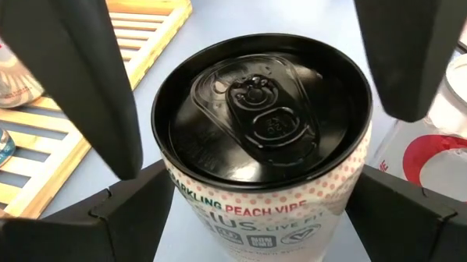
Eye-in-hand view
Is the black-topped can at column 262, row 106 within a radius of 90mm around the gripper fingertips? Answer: Yes
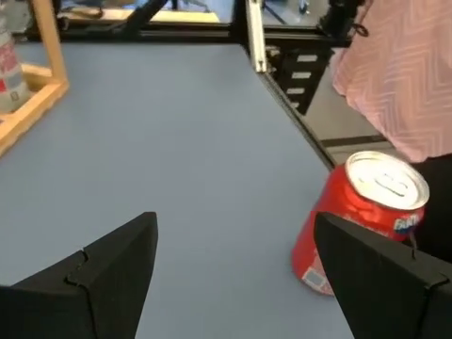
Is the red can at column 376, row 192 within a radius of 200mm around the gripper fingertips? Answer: Yes
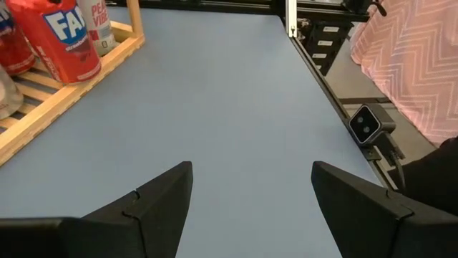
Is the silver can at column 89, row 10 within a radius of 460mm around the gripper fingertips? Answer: Yes
